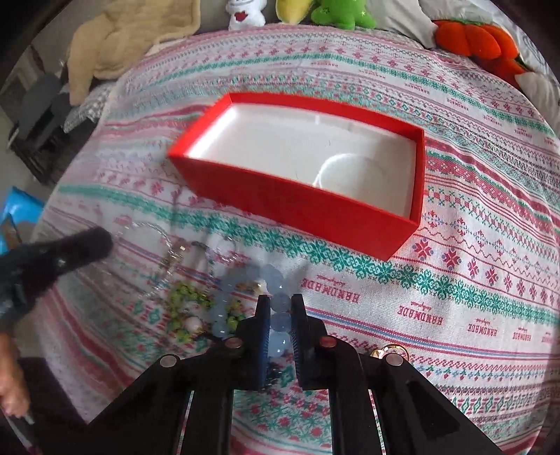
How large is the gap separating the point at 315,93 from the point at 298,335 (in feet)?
0.803

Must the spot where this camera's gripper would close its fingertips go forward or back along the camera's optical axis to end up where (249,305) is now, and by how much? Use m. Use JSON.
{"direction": "forward", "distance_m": 0.021}

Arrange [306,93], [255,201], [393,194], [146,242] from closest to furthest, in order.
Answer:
[393,194]
[255,201]
[146,242]
[306,93]

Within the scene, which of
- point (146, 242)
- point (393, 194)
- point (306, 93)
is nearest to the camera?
point (393, 194)

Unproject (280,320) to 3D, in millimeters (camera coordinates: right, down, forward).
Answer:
(0, 42, 118)

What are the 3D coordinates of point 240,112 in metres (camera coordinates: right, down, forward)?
(-0.038, -0.127, 0.173)

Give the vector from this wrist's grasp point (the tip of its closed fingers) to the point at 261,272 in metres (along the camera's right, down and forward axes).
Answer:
(-0.015, -0.017, 0.027)

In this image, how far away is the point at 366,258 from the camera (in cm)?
14.6

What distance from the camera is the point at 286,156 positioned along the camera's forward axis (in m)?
0.149

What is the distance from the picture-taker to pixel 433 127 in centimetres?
18.1

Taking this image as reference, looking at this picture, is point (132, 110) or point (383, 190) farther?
point (132, 110)

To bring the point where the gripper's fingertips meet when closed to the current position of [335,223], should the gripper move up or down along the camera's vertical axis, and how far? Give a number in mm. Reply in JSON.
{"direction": "up", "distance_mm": 50}

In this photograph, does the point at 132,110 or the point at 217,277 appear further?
the point at 132,110

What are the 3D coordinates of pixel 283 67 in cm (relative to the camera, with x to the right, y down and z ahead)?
(0.4, -26.9, 24.2)

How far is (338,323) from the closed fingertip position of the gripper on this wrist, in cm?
4.1

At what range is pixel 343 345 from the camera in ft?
0.253

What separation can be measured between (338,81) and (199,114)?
0.185 metres

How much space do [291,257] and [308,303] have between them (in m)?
0.035

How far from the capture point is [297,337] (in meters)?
0.086

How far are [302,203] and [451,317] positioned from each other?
14.1cm

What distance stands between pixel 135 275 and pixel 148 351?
7.1 centimetres

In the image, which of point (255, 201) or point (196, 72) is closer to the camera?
point (255, 201)

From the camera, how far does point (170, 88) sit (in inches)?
10.03

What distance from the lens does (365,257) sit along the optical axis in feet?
0.481

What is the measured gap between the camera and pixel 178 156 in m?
0.136

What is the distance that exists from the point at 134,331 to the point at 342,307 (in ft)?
0.567

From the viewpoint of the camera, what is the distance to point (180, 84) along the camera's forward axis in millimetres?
251
